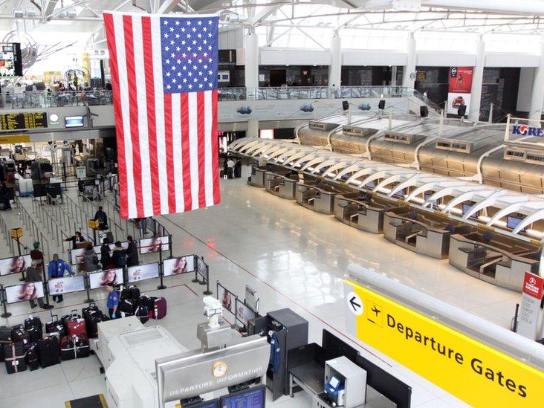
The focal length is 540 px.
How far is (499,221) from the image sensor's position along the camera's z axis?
16.1 metres

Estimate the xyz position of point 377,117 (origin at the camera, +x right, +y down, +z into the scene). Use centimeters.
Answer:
(544, -445, 2807)

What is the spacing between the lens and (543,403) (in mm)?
3368

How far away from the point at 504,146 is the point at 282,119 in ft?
61.6

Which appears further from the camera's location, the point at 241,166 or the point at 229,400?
the point at 241,166

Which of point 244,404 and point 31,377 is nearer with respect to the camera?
point 244,404

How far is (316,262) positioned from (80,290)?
7196 millimetres

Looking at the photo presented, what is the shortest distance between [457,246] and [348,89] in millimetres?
22422

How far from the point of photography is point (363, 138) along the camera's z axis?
26049 mm

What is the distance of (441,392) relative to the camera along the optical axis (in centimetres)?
1018

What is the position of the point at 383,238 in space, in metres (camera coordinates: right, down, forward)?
(4.08, 1.25, 19.94)

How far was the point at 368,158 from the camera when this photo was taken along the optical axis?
25.3 meters

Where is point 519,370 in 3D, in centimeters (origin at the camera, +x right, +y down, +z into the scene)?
(157, 106, 352)

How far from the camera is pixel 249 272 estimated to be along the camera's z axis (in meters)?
16.2

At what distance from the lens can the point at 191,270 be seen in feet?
50.3

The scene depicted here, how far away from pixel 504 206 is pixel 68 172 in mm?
28647

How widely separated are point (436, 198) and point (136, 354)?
1202 centimetres

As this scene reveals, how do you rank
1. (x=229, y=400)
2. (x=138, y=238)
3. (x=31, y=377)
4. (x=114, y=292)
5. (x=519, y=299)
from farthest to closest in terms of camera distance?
(x=138, y=238)
(x=519, y=299)
(x=114, y=292)
(x=31, y=377)
(x=229, y=400)

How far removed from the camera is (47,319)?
12986 mm

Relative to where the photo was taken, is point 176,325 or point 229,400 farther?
point 176,325

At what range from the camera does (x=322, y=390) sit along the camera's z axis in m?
9.10

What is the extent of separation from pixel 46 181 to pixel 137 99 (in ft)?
79.8

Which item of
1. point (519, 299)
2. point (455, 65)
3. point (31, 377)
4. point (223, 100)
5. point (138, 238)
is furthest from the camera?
point (455, 65)
